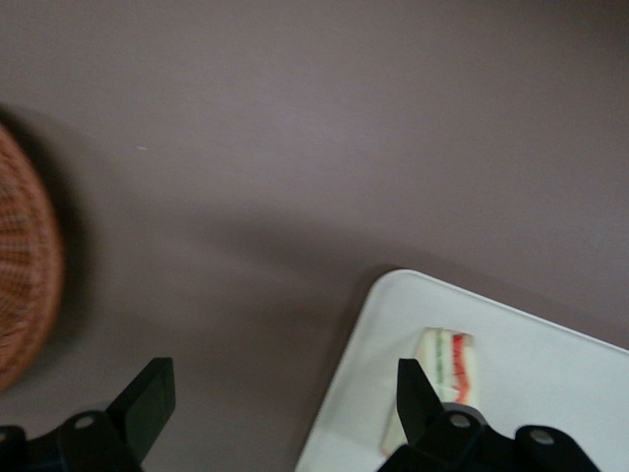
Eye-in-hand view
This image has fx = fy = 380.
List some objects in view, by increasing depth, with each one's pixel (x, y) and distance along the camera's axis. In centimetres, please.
- brown wicker basket: [30, 257], 33.4 cm
- white tray: [532, 370], 39.1 cm

